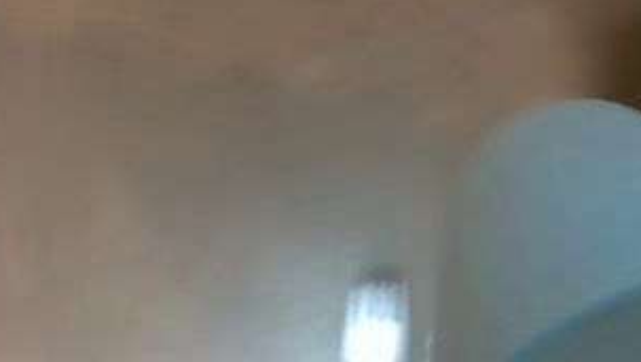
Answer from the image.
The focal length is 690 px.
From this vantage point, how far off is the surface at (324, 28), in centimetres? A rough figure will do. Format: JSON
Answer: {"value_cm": 34}
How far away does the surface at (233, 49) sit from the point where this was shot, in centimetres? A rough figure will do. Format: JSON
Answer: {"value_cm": 35}
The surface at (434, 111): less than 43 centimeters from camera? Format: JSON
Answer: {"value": true}
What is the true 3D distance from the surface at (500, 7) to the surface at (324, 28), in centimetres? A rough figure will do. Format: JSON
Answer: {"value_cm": 9}
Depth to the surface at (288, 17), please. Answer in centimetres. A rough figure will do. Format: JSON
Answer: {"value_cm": 34}
